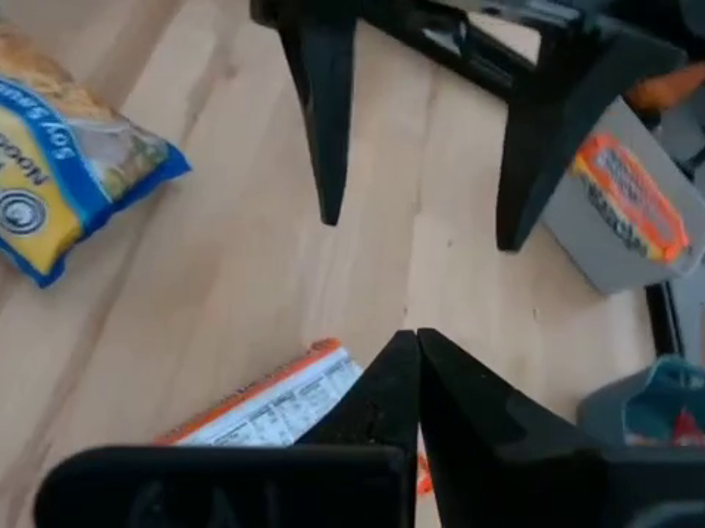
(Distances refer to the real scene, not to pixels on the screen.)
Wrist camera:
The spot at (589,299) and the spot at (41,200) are 457 millimeters apart.
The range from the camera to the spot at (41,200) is 242 millimeters.
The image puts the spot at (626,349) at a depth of 460 millimeters.
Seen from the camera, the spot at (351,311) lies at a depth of 339 millimeters.
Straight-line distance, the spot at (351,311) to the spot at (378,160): 145 millimeters.
